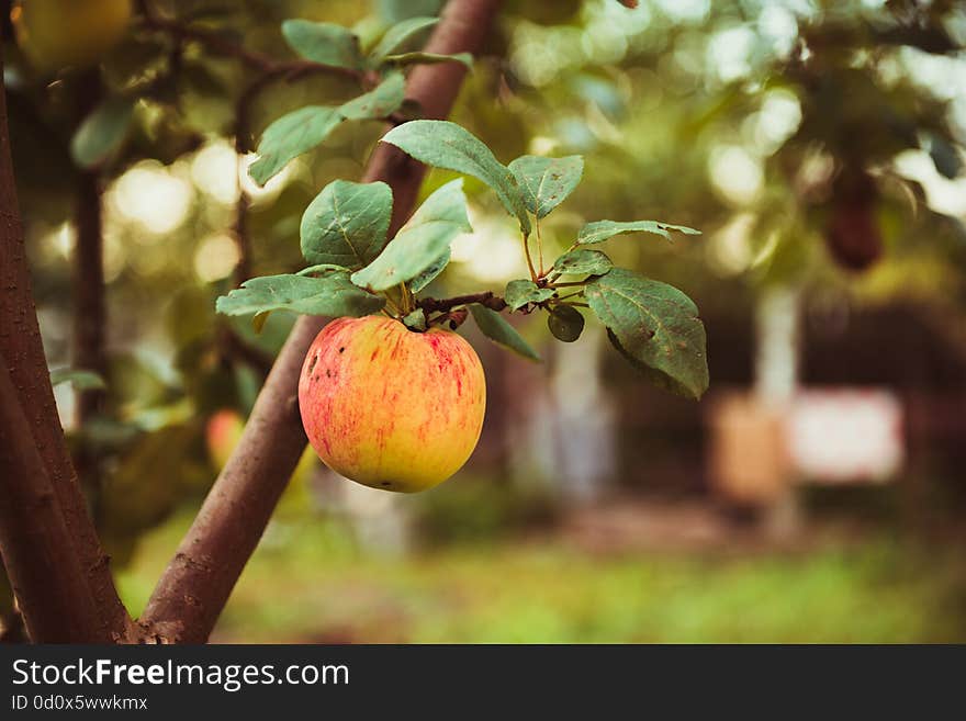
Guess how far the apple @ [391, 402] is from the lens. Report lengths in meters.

0.592 m

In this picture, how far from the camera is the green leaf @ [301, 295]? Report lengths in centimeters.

55.5 cm

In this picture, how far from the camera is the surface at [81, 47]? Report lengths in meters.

0.815 m

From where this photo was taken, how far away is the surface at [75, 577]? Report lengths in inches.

22.3 in

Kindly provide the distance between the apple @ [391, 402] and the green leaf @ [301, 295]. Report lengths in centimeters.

6.5 cm

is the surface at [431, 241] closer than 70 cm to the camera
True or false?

True

